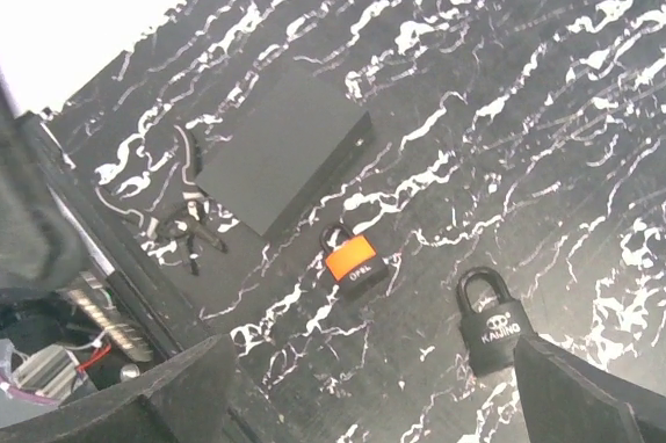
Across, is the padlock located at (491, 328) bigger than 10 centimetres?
no
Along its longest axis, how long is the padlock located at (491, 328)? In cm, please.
About 9.0 centimetres.
